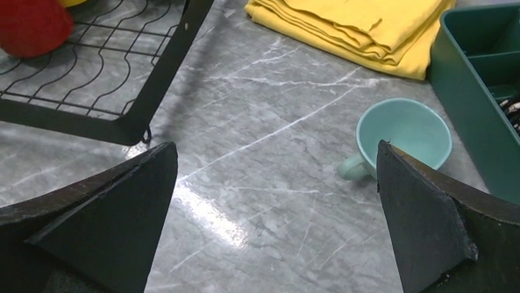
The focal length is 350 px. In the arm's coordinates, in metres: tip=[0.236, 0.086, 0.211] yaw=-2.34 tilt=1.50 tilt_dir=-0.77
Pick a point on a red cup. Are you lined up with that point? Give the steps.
Red cup: at (36, 24)
Where the gripper would land if lowered vertically: (278, 260)
Offset right in the picture ≈ -0.287 m
Offset up in the picture ≈ 0.239 m
Picture right, in the arm's axes = (cos(yaw), sin(yaw)) = (cos(-2.34), sin(-2.34)) = (-0.696, -0.718)
Picture up, in the arm's axes = (-sin(yaw), cos(yaw)) = (0.718, -0.696)
Move = offset right × picture right + offset up × picture up = -0.287 × (-0.696, -0.718) + 0.239 × (0.718, -0.696) = (0.371, 0.040) m
New position = tip + move = (0.236, 0.086) + (0.371, 0.040) = (0.607, 0.126) m
Length of the move = √(0.371² + 0.040²) = 0.373 m
Lined up (within 0.02 m)? 0.373 ≥ 0.02, so no
